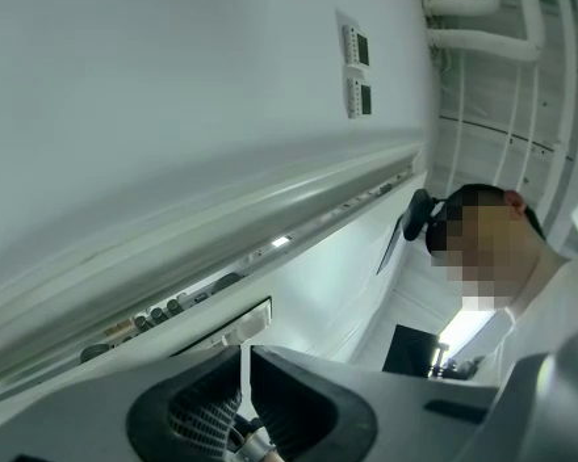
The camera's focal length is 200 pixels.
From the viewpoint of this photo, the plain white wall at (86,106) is 0.109 metres away.
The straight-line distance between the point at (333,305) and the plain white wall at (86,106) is 0.679 metres.
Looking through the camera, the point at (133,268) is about 0.178 metres away.
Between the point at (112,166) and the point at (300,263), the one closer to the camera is the point at (112,166).
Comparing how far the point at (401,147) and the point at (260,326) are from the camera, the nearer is the point at (260,326).
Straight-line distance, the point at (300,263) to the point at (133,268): 0.250 metres.
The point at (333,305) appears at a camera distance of 0.594 metres.
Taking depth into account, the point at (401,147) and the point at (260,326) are 0.640 metres apart.
